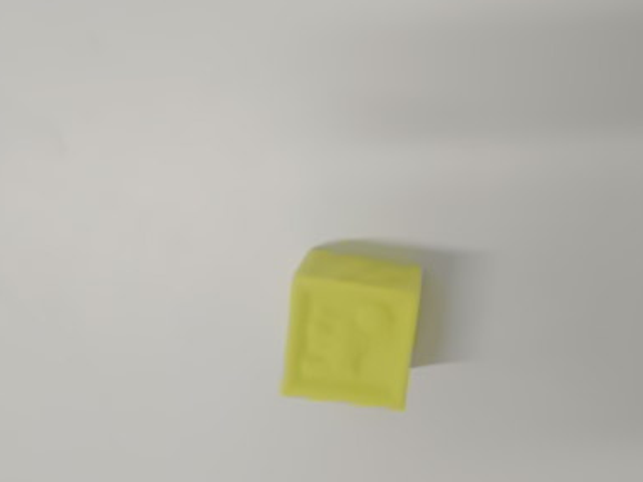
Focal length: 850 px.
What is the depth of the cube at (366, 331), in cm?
35.6
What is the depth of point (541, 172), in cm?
39.3
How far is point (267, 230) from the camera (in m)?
0.398
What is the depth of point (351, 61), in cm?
37.9
